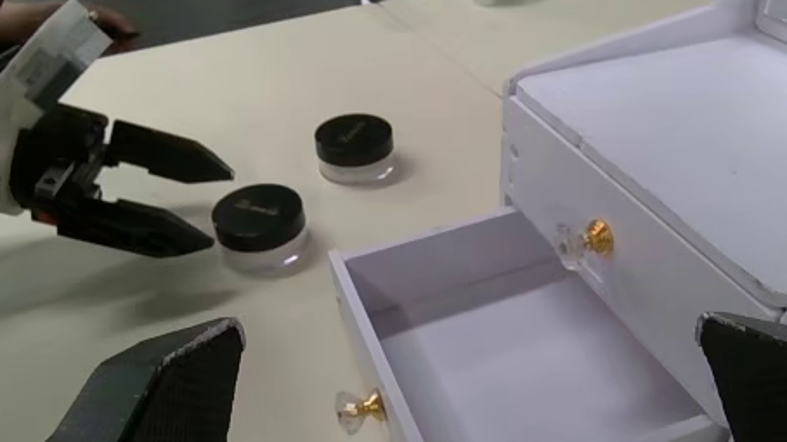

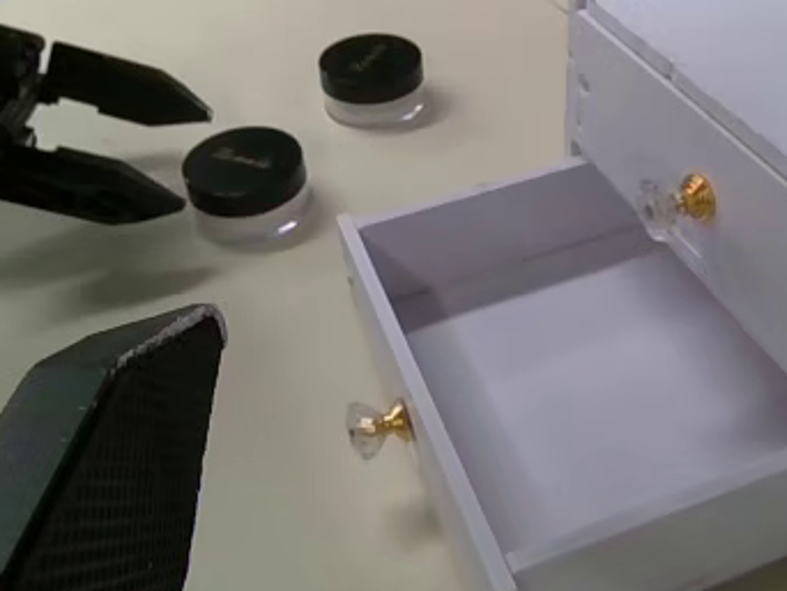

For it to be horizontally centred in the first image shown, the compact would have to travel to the right.
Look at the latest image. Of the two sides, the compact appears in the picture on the left.
